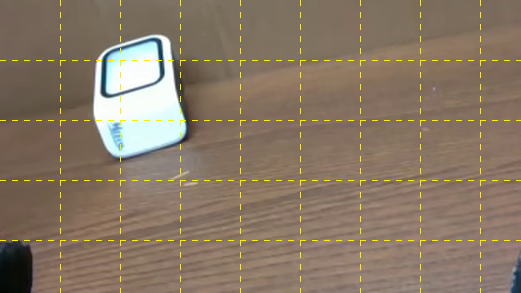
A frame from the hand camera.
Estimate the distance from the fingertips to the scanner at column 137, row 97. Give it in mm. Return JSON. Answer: {"value_mm": 445}
